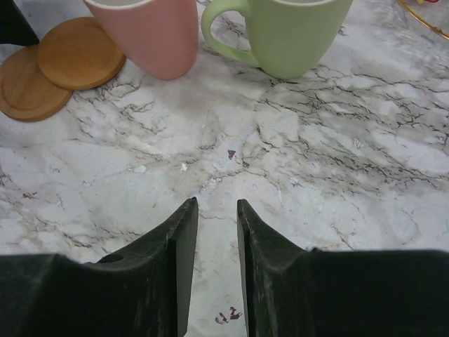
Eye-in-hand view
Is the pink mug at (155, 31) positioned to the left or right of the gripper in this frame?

left

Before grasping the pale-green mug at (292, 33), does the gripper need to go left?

no

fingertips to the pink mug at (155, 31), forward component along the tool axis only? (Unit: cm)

13.5

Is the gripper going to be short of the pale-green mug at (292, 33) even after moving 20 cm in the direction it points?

no

